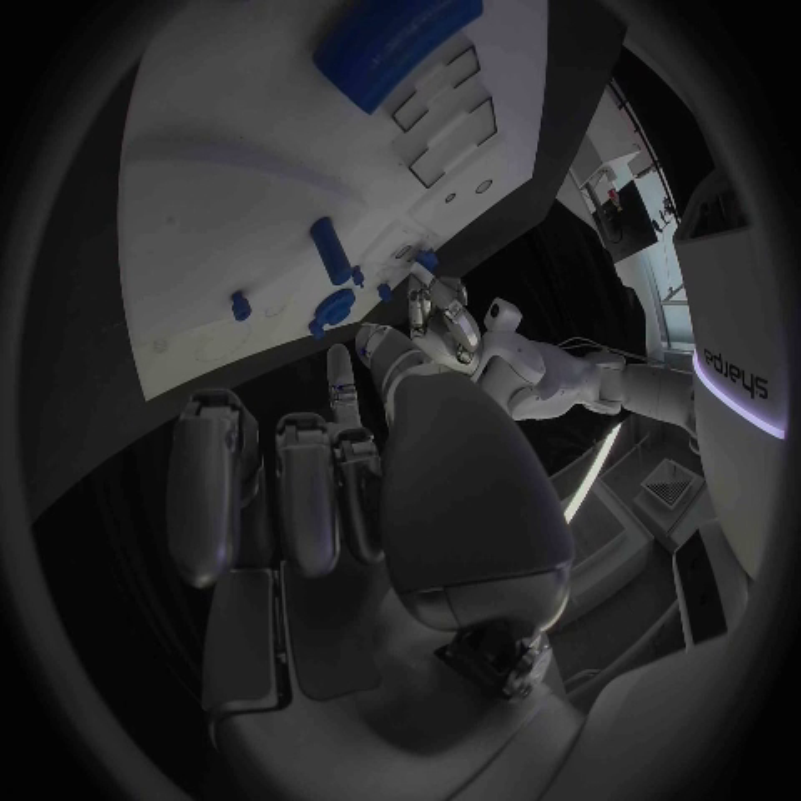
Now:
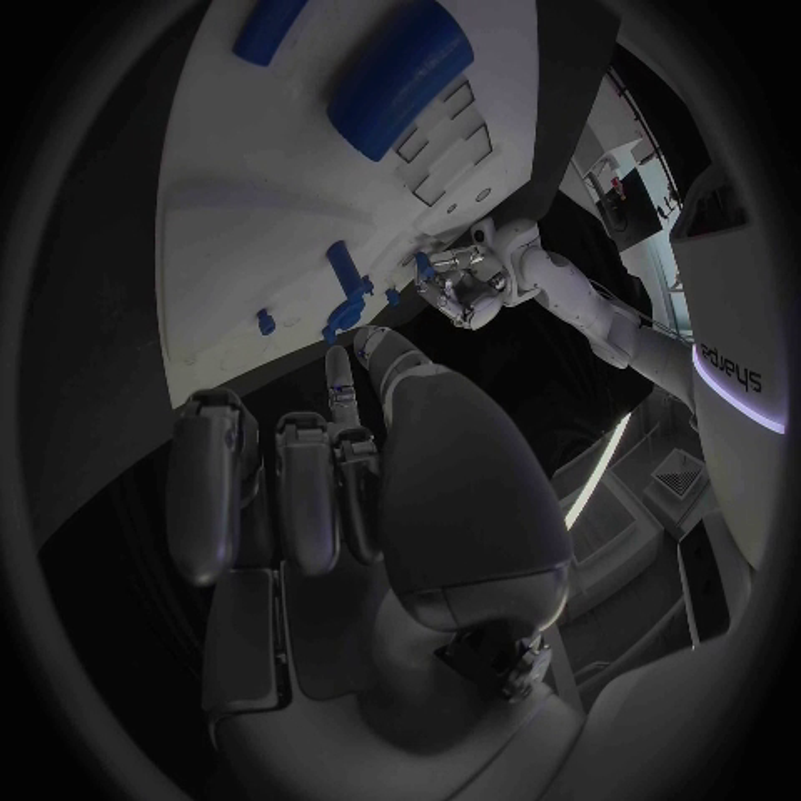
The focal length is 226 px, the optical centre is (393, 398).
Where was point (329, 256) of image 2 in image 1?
[313, 234]
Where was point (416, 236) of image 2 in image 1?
[411, 225]
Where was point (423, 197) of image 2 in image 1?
[420, 176]
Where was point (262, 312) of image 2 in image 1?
[238, 296]
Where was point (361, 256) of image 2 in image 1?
[350, 240]
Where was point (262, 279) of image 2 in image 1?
[236, 255]
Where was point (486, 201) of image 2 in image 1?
[486, 194]
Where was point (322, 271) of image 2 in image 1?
[306, 252]
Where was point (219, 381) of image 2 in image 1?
[196, 373]
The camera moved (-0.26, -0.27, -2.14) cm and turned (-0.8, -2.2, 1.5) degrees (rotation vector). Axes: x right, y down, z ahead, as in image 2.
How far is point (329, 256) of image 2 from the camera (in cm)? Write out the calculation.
Match in image 1: (313, 234)
Lens distortion: too large to triangulate
Depth ≈ 14.9 cm
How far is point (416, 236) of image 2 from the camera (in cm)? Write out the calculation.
Match in image 1: (411, 225)
Lens distortion: too large to triangulate
Depth ≈ 24.3 cm
